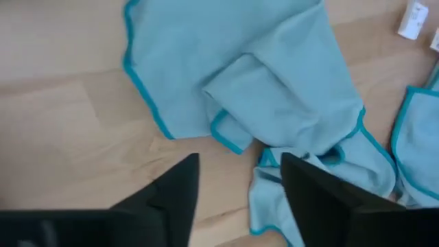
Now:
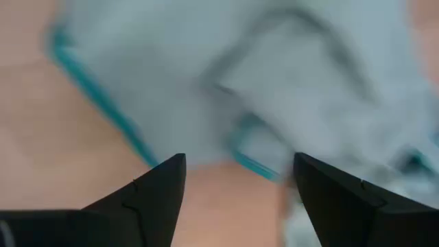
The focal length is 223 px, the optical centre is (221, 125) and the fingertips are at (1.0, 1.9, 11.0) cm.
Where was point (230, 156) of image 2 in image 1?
[210, 132]
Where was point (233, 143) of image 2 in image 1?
[212, 124]
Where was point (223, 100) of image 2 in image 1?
[207, 99]
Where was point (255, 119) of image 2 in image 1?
[227, 113]
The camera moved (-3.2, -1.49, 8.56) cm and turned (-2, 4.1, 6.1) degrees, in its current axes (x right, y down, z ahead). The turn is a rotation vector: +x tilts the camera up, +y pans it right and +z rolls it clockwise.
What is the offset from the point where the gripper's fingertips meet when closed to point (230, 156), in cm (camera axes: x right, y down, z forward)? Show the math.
Match in image 1: (210, 132)
Lens distortion: small
With the camera's turn undone = (210, 132) rotated by (2, -4.1, -6.1) degrees = (194, 126)
Parallax in x = 194 − 230 = -36 px
Pixels from centre = 194 − 221 = -27 px
Depth = (focal length × move right − pixels from centre × move ahead) ÷ parallax = (223 × (-3.2) − (-27) × 8.56) ÷ (-36) = (-713.6 − (-231.12)) ÷ (-36) = -482.48 ÷ (-36) = 13.4 cm
Right of the camera = (x − centre x) × depth ÷ focal length = (230 − 221) × 13.4 ÷ 223 = 0.5 cm
Down from the camera = (y − centre y) × depth ÷ focal length = (156 − 125) × 13.4 ÷ 223 = 1.9 cm
Offset = (right, down, depth) − fingertips = (0.5, 1.9, 13.4) − (1.0, 1.9, 11.0) = (-0.5, 0.0, 2.4) cm
If I closed now, would that point be between the fingertips? no
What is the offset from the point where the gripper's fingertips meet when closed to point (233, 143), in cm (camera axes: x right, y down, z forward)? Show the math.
Match in image 1: (212, 124)
Lens distortion: small
With the camera's turn undone = (212, 124) rotated by (2, -4.1, -6.1) degrees = (195, 118)
Parallax in x = 195 − 233 = -38 px
Pixels from centre = 195 − 221 = -26 px
Depth = (focal length × move right − pixels from centre × move ahead) ÷ parallax = (223 × (-3.2) − (-26) × 8.56) ÷ (-38) = (-713.6 − (-222.56)) ÷ (-38) = -491.04 ÷ (-38) = 12.9 cm
Right of the camera = (x − centre x) × depth ÷ focal length = (233 − 221) × 12.9 ÷ 223 = 0.7 cm
Down from the camera = (y − centre y) × depth ÷ focal length = (143 − 125) × 12.9 ÷ 223 = 1.0 cm
Offset = (right, down, depth) − fingertips = (0.7, 1.0, 12.9) − (1.0, 1.9, 11.0) = (-0.3, -0.9, 1.9) cm
If I closed now, would that point be between the fingertips? no
